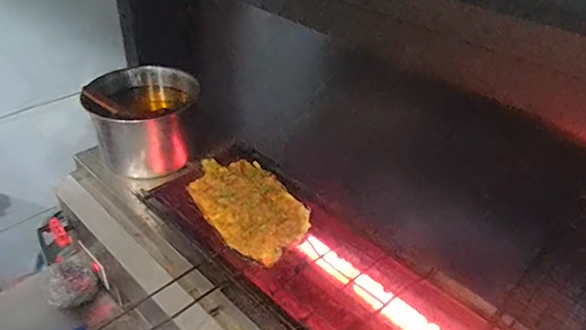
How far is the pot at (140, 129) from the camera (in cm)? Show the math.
Endpoints: (79, 97), (198, 97)
True span: about 21.3 cm
Span in pixels = 198 - 79 = 119 px
Focal length: about 500 px
Distance = focal length * true span / span in pixels = 500 * 21.3 / 119 = 89.5 cm
